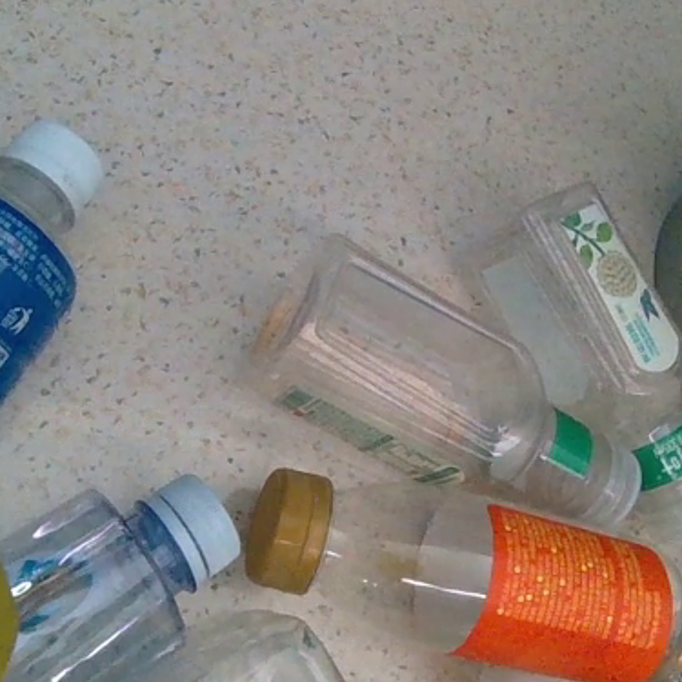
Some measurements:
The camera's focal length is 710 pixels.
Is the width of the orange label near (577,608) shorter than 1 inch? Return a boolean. false
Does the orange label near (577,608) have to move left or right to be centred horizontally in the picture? left
